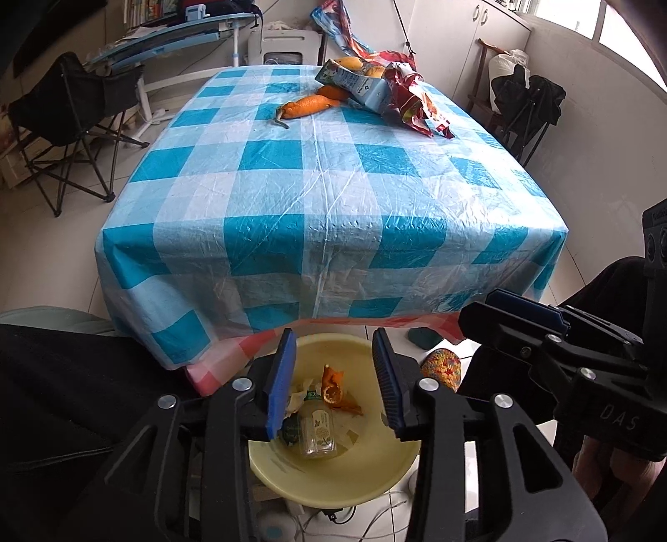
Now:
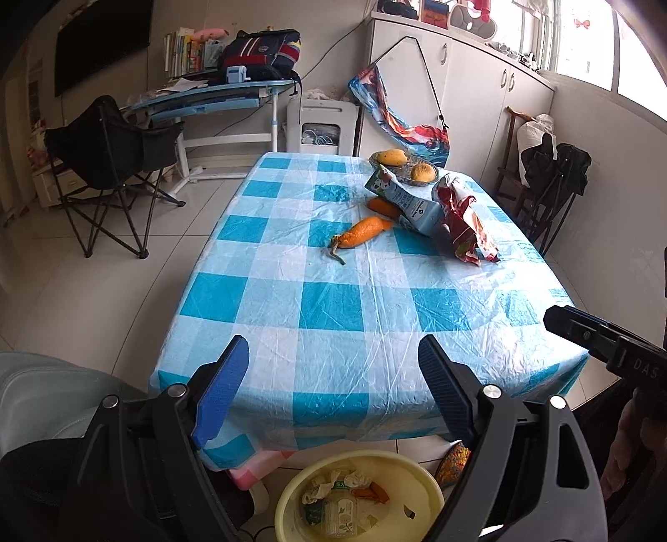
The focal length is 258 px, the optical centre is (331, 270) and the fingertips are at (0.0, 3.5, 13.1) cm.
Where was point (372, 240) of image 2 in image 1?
[318, 113]
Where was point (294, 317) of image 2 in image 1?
[234, 164]
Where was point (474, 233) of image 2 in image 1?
[420, 101]
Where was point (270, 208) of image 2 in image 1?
[222, 101]
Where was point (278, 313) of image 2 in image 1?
[219, 163]
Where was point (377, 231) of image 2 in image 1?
[323, 105]
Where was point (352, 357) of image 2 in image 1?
[288, 186]
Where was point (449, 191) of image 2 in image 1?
[395, 70]
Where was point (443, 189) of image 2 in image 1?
[390, 70]
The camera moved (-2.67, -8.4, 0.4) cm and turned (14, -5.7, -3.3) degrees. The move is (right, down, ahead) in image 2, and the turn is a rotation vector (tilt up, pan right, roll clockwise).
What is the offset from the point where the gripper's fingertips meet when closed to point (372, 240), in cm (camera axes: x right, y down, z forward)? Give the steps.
Match in image 1: (318, 113)
Lens distortion: too large to triangulate
Depth by eye ≈ 31.0 cm
Right of the camera = (x - centre x) * depth / focal length = (372 - 331) * 31.0 / 258 = 4.9 cm
Down from the camera = (y - centre y) * depth / focal length = (240 - 270) * 31.0 / 258 = -3.6 cm
From the fingertips = (right, down, depth) - fingertips = (4.9, -3.6, 31.0) - (0.0, 3.5, 13.1) = (4.9, -7.1, 17.9) cm
Would closing now pinch that exact spot? no
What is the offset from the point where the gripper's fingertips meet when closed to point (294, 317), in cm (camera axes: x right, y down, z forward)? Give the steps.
Match in image 1: (234, 164)
Lens distortion: too large to triangulate
Depth by eye ≈ 21.5 cm
Right of the camera = (x - centre x) * depth / focal length = (294 - 331) * 21.5 / 258 = -3.1 cm
Down from the camera = (y - centre y) * depth / focal length = (317 - 270) * 21.5 / 258 = 3.9 cm
From the fingertips = (right, down, depth) - fingertips = (-3.1, 3.9, 21.5) - (0.0, 3.5, 13.1) = (-3.1, 0.4, 8.4) cm
Would closing now pinch that exact spot? no
